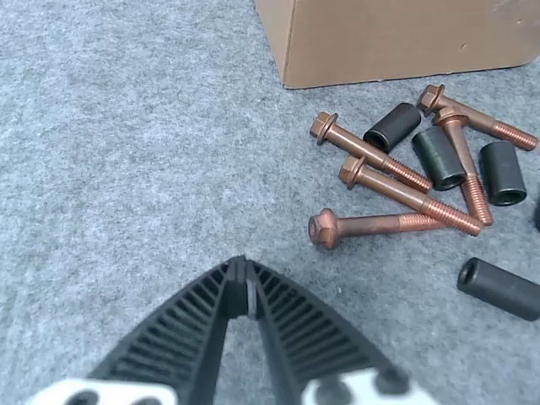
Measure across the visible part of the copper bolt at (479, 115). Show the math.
Physical size ≈ 6.9 cm
Edges: (421, 95), (527, 132)
Size in the image = √((527 - 421)² + (132 - 95)²) = 112 px
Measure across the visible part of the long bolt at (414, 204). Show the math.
Physical size ≈ 7.0 cm
Edges: (342, 165), (463, 231)
Size in the image = √((463 - 342)² + (231 - 165)²) = 138 px
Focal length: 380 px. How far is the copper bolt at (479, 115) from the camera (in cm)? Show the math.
Distance = focal length · physical size / size in the image = 380 · 6.9 / 112 = 23.4 cm
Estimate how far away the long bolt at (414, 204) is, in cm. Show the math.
Distance = focal length · physical size / size in the image = 380 · 7.0 / 138 = 19.3 cm
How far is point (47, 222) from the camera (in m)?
0.190
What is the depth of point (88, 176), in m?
0.205
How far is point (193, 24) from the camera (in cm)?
27.6
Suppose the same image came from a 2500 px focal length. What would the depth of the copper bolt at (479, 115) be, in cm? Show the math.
Distance = focal length · physical size / size in the image = 2500 · 6.9 / 112 = 154.0 cm
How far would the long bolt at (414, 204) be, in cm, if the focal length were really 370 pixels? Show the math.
Distance = focal length · physical size / size in the image = 370 · 7.0 / 138 = 18.8 cm
